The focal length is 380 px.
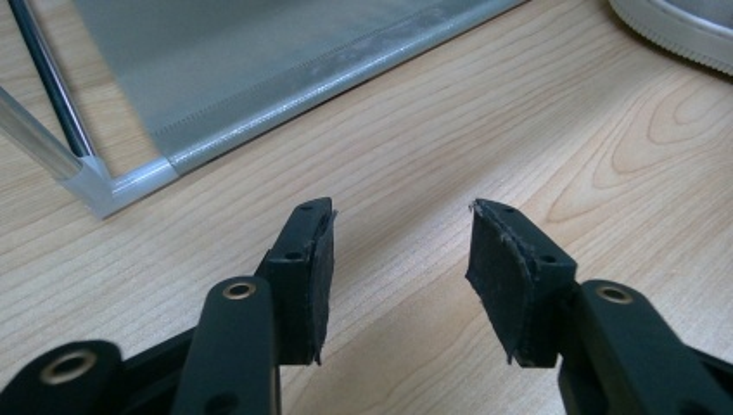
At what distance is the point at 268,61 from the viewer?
0.20 m

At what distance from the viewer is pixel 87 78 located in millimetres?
194

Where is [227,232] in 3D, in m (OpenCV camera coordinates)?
(-0.057, 0.010, 0.154)

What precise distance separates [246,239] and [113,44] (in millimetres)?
148

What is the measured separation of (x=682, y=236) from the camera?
6.21 inches

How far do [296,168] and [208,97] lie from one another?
6.3 centimetres

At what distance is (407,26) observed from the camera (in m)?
0.21

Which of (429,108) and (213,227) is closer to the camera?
(213,227)

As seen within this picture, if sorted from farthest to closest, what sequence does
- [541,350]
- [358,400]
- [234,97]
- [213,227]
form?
[234,97]
[213,227]
[358,400]
[541,350]

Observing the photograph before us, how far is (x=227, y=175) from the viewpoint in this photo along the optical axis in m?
0.17

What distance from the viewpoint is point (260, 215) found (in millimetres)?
158

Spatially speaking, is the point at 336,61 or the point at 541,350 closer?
the point at 541,350

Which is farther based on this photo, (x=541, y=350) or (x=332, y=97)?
(x=332, y=97)

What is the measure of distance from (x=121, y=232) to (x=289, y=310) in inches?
4.51

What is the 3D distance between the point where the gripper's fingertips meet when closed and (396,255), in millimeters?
39

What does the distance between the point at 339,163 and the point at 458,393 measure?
10.4cm

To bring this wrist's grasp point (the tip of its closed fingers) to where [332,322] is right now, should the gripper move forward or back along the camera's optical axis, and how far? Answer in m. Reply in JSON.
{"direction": "forward", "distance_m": 0.023}

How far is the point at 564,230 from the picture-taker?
15.8 cm

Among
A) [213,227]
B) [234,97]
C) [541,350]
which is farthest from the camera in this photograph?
[234,97]

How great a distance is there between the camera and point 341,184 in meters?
0.17

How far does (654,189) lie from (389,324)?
0.446 ft

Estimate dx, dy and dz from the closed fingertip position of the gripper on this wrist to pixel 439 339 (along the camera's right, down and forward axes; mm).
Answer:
(17, 40, 22)

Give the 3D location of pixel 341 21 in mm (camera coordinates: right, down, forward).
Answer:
(-15, -109, 219)

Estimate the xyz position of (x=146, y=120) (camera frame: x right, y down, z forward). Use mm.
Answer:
(-107, -42, 180)

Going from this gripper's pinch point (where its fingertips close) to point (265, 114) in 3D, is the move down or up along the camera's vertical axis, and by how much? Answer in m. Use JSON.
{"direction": "up", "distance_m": 0.051}

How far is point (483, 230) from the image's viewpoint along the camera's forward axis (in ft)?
0.31

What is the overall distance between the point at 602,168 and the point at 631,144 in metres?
0.02
